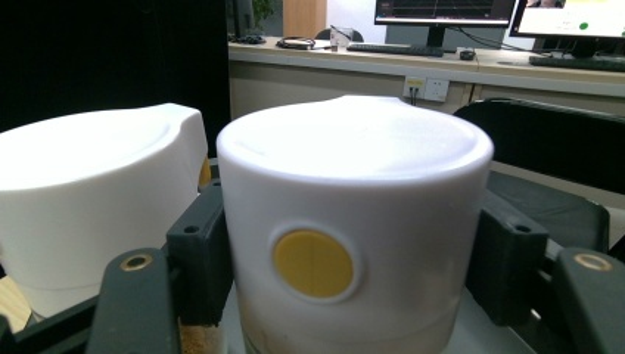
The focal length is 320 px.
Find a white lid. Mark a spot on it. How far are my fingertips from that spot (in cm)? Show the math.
Where the fingertips would meet: pixel (337, 195), depth ~ 11.2 cm
White lid: pixel (354, 183), depth ~ 5.6 cm
Forward = object depth - fingertip depth = 5.6 - 11.2 = -5.6 cm
Right of the fingertips ~ -0.1 cm
Down from the fingertips ~ -0.5 cm
Total distance = sqrt(forward**2 + right**2 + down**2) = sqrt((-5.6)**2 + (-0.1)**2 + (-0.5)**2) = 5.6 cm
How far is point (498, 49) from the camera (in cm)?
155.8
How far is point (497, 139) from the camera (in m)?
0.732
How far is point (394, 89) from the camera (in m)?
1.375
